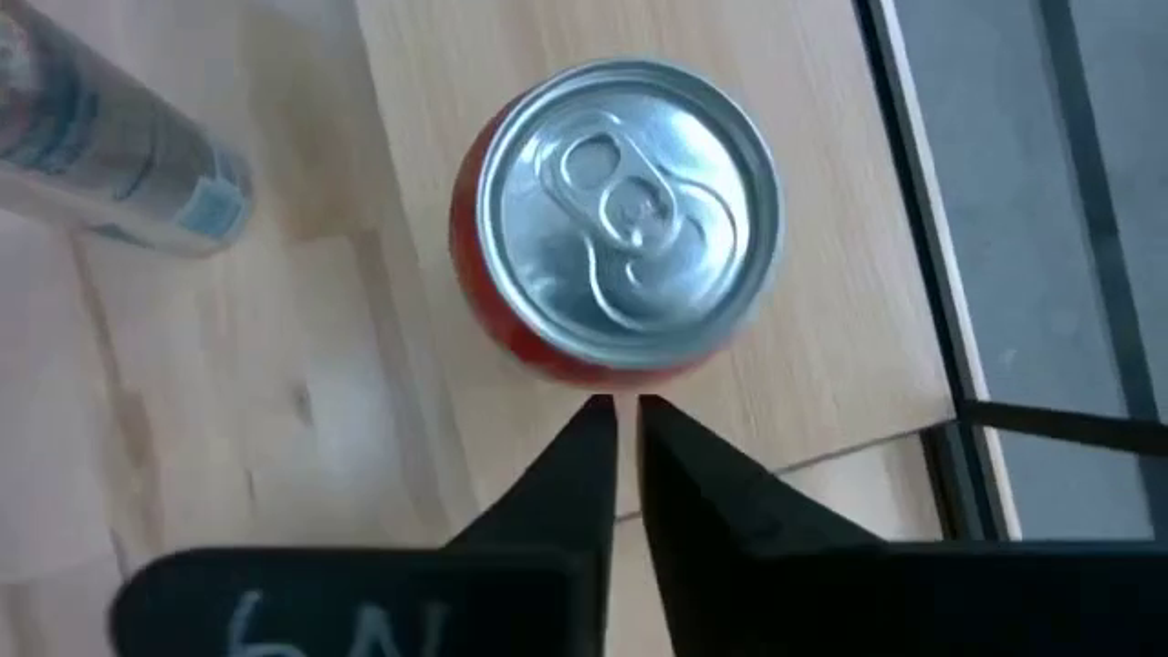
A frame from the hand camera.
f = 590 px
Query: Suppose the arm on whichever side of the frame is closer handles the thin black frame bar. Is that the left-side arm?
Result: No
Query: Suppose another picture is butted against this photo's right edge. Is the thin black frame bar nearer that shared border than the opposite edge?
Result: Yes
